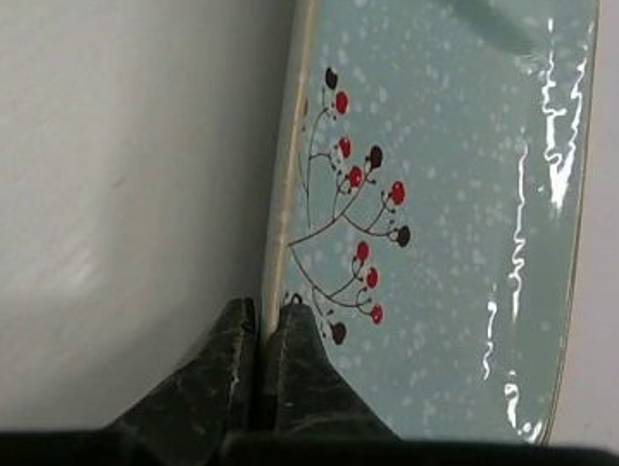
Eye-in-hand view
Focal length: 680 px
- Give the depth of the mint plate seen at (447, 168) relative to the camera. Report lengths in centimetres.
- The mint plate seen at (447, 168) sits about 20.1cm away.
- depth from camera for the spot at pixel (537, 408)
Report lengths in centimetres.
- Approximately 22.5cm.
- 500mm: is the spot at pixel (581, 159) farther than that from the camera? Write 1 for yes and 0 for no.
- 0
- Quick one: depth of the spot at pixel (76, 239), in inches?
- It's roughly 5.6in from the lens.
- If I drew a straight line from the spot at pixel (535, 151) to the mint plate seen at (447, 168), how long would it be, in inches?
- About 1.6in apart.
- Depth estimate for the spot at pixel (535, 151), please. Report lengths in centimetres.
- It's roughly 22.4cm from the lens.
